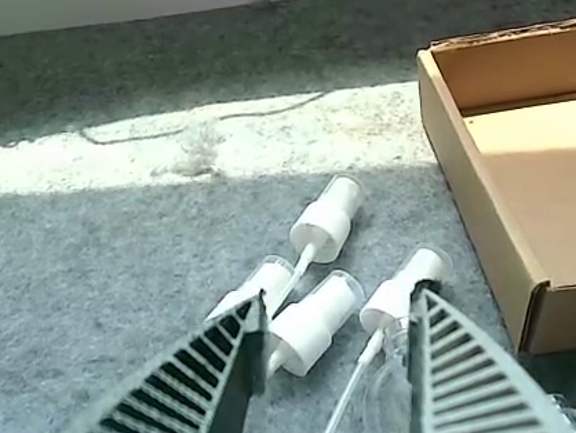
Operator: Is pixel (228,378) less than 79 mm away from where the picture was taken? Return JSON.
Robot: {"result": false}
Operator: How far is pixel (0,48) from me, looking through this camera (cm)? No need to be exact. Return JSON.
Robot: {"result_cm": 45}
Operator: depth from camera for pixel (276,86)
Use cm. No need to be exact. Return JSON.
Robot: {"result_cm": 37}
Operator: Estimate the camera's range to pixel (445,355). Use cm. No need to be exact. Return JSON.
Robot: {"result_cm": 12}
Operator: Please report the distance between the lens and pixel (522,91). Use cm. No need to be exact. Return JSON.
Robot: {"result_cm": 32}
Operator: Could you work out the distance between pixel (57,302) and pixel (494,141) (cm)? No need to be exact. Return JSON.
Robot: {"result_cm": 22}
